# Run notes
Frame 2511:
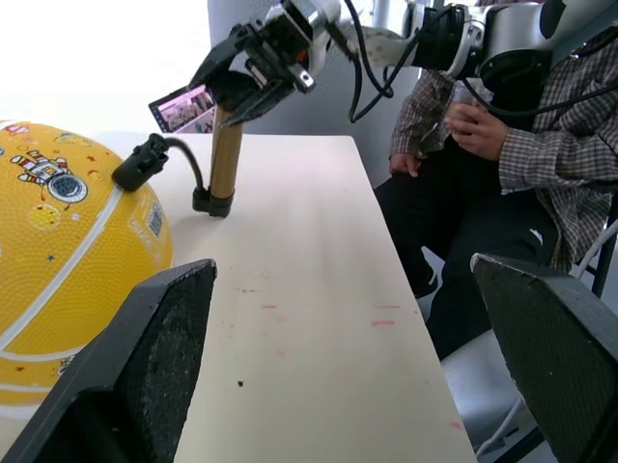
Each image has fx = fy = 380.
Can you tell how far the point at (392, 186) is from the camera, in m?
0.91 meters
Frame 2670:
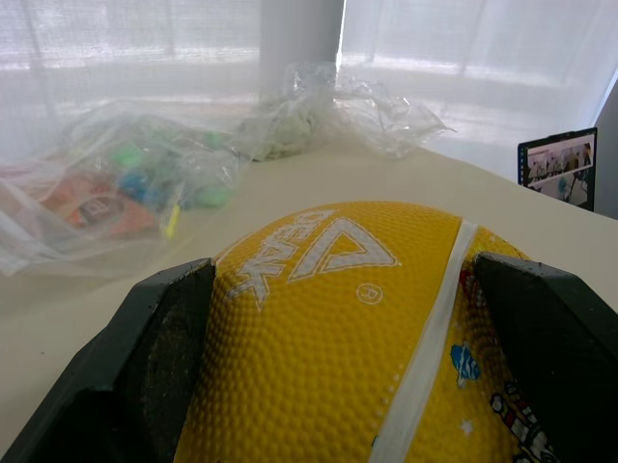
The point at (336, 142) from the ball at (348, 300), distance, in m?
0.55 meters
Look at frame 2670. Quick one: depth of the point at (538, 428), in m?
0.07 meters
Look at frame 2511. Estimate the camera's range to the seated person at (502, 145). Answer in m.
0.74 meters
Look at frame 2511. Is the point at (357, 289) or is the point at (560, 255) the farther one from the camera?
the point at (560, 255)
